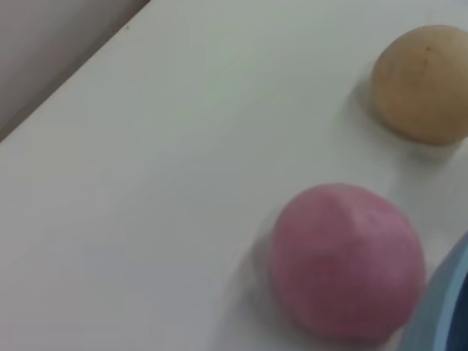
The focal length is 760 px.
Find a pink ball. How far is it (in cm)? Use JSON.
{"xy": [347, 266], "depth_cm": 30.1}
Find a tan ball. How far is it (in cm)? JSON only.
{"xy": [438, 80], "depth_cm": 36.5}
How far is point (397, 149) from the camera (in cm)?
38.7
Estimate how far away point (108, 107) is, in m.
0.405
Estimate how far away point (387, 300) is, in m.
0.302
